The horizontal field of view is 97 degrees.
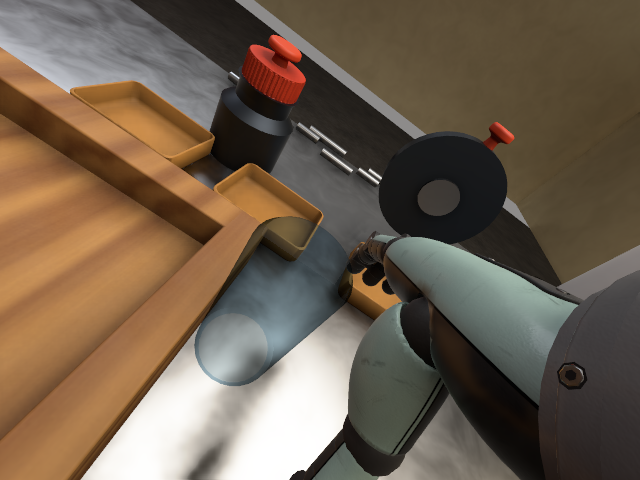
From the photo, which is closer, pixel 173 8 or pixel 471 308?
pixel 471 308

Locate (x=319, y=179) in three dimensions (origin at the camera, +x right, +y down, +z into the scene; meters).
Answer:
(-0.001, -0.105, 0.490)

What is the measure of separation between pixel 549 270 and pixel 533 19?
3991 millimetres

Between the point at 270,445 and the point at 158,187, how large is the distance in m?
0.21

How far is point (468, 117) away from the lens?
550.7cm

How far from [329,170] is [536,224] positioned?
6.17 m

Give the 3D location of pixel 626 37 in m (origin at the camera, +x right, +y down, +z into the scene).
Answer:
(4.704, -3.108, 4.343)

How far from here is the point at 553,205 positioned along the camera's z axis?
16.919ft

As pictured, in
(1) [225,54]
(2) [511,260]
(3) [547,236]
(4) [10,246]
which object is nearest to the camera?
(4) [10,246]

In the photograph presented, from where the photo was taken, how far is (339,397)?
25.6 centimetres

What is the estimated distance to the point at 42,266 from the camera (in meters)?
0.18

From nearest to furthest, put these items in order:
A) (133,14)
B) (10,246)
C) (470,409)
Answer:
(470,409), (10,246), (133,14)

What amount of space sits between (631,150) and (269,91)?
6.54m

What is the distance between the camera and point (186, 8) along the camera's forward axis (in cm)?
327.5

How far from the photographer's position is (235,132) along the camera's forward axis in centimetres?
34.8

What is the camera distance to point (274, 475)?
0.20m

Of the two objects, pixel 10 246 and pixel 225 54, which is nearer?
pixel 10 246

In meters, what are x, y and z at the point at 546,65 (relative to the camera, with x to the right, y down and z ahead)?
(3.823, -2.945, 4.777)

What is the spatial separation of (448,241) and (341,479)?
15.99 inches

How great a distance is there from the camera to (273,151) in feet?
1.25

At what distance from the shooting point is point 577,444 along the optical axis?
3.9cm

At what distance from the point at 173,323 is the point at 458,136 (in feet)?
1.22

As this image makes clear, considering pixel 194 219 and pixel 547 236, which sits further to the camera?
pixel 547 236
